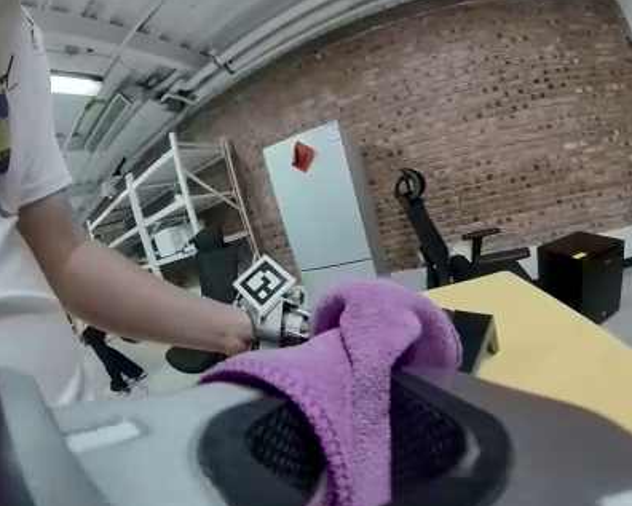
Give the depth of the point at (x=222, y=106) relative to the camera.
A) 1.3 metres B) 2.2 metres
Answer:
B) 2.2 metres
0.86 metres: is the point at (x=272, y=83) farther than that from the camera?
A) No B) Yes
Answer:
B) Yes
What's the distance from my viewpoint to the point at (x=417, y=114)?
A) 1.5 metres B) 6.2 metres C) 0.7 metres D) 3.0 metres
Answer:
A) 1.5 metres
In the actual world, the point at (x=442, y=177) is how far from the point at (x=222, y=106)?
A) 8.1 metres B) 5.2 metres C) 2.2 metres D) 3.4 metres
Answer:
C) 2.2 metres
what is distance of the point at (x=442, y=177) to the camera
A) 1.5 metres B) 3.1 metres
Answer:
A) 1.5 metres
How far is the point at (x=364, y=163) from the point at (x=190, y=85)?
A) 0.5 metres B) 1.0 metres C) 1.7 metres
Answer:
C) 1.7 metres
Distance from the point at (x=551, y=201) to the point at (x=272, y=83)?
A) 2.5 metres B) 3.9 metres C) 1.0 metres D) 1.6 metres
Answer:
A) 2.5 metres
